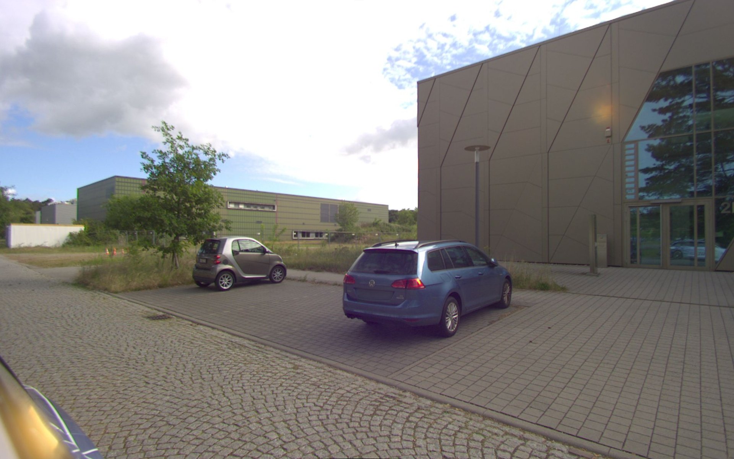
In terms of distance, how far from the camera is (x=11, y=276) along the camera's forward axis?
51.0ft

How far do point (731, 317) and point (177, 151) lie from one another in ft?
50.7

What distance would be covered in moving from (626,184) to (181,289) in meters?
16.9

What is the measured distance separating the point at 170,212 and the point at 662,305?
15.0 m

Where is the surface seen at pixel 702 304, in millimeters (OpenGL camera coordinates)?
(7159, -1550, -8008)

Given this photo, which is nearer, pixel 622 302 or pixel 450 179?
pixel 622 302

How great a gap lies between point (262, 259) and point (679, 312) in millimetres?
10405

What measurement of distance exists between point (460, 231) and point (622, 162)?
7.54 metres

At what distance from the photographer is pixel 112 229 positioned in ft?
151

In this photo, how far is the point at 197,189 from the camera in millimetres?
13972

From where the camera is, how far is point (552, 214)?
1698 centimetres

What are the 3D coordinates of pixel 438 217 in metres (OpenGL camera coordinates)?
(4.22, 0.57, -20.78)

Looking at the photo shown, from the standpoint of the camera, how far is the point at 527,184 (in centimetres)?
1769

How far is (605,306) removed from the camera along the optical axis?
7.90 meters

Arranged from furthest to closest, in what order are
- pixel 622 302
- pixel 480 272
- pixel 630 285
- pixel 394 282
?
pixel 630 285 → pixel 622 302 → pixel 480 272 → pixel 394 282

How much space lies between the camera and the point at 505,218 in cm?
1834

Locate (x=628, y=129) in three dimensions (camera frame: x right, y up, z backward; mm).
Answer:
(10637, 3800, -15173)

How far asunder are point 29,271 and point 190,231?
10.0 meters

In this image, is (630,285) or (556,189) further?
(556,189)

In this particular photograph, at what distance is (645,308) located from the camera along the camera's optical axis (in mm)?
7634

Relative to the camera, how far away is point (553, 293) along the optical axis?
9.64 meters

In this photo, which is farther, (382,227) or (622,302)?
(382,227)

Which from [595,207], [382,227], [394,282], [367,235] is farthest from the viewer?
[382,227]
